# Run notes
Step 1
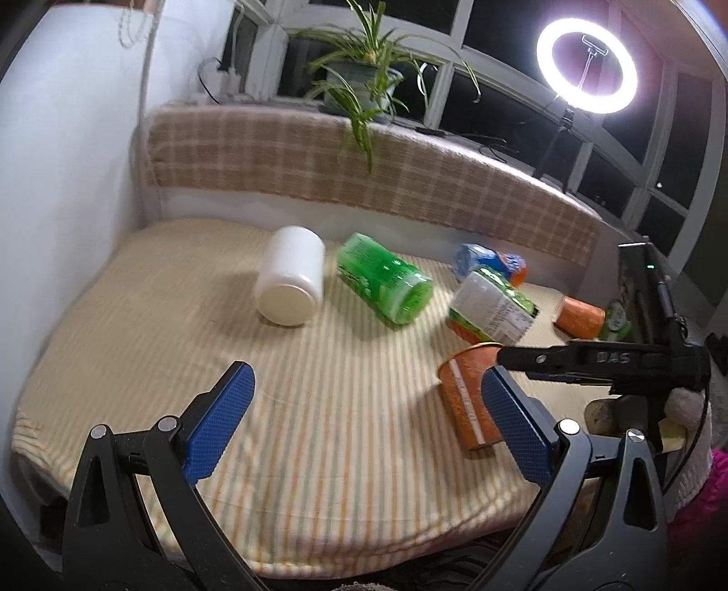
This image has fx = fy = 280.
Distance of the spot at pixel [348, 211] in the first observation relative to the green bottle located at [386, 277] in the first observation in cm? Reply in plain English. Roughly 18.4 centimeters in a straight line.
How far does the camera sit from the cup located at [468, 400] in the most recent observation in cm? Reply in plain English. Roughly 22.3 centimeters from the viewpoint.
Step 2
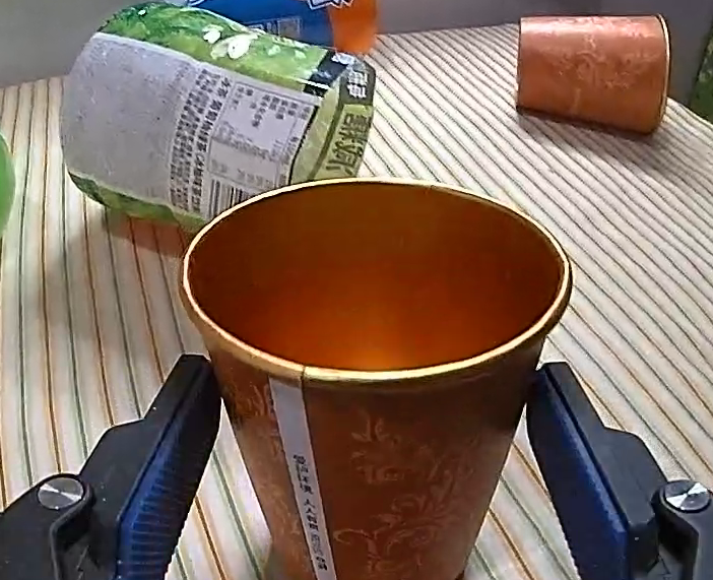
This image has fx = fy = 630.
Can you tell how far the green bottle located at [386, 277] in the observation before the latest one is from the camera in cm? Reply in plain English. The green bottle located at [386, 277] in the observation before the latest one sits about 30.6 centimeters away.
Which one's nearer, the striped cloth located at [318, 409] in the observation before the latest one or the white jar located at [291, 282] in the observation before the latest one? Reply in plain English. The striped cloth is nearer.
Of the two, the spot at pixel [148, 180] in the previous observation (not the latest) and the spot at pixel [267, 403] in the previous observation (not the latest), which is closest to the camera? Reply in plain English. The spot at pixel [267, 403] in the previous observation (not the latest) is closer to the camera.
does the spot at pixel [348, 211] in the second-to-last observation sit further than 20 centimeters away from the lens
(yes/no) Yes
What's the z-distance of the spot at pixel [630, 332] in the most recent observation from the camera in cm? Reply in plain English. The camera is 23.2 centimeters from the spot at pixel [630, 332] in the most recent observation.
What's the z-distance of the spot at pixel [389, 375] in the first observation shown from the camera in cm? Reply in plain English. Approximately 26.7 centimeters.
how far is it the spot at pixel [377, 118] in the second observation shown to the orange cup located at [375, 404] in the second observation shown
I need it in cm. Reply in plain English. About 27.1 centimeters, straight-line.
